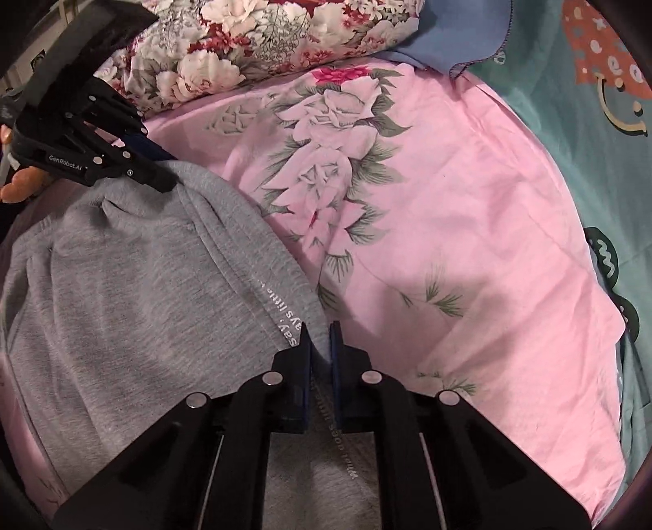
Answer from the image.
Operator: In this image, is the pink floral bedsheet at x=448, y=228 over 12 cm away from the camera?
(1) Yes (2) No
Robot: 1
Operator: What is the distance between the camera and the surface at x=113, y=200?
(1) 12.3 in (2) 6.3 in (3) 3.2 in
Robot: 2
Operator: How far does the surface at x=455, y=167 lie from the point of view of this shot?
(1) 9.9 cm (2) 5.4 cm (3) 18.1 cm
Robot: 3
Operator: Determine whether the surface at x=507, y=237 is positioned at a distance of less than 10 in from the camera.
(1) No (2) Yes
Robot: 2
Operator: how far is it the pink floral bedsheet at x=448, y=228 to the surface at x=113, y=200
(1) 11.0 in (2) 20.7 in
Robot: 1
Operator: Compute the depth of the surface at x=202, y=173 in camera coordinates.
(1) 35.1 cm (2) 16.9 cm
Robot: 2
